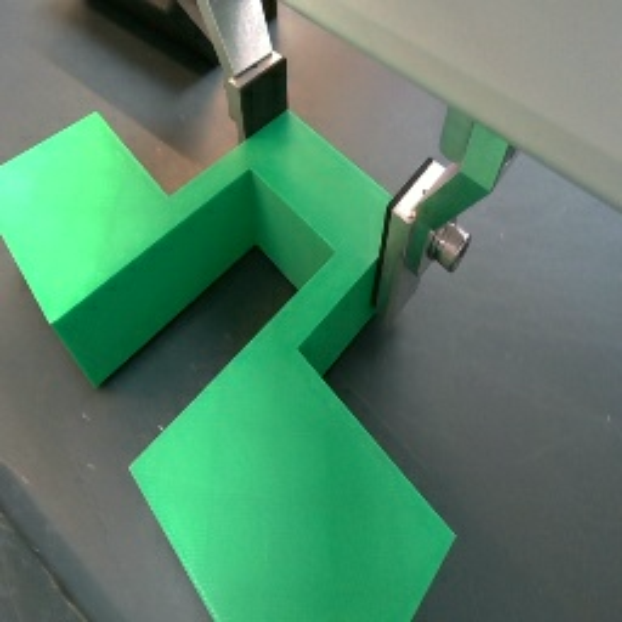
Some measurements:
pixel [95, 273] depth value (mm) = 125
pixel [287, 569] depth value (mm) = 88
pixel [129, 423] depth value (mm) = 126
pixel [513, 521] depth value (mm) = 117
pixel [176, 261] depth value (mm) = 143
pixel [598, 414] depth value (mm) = 134
